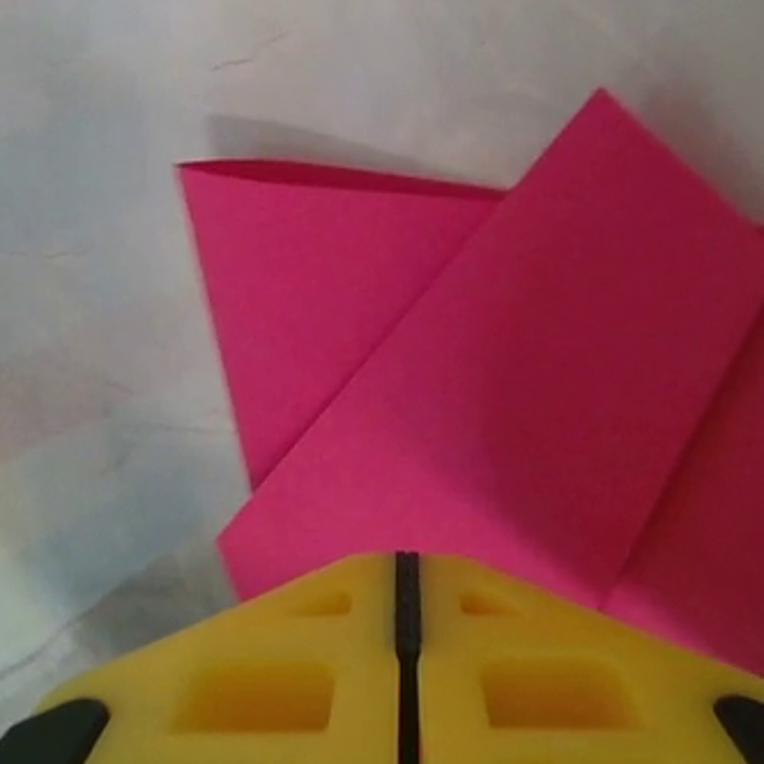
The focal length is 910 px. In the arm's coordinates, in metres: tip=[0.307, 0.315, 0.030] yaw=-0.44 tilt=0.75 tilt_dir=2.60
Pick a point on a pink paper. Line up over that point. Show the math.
Pink paper: pixel (509, 431)
Spot straight below the gripper: (494, 533)
Error right in the image ≈ 0.001 m
Error up in the image ≈ 0.014 m
Image right, in the arm's axes = (cos(yaw), sin(yaw)) = (cos(-0.44), sin(-0.44)) = (0.905, -0.426)
Image up, in the arm's axes = (-sin(yaw), cos(yaw)) = (0.426, 0.905)
Move = error right × image right + error up × image up = 0.001 × (0.905, -0.426) + 0.014 × (0.426, 0.905) = (0.007, 0.012) m
Target = tip + move = (0.307, 0.315) + (0.007, 0.012) = (0.314, 0.327) m
Distance to move = √(0.007² + 0.012²) = 0.014 m
Lined up before the move (within 0.02 m)? 0.014 < 0.02, so yes
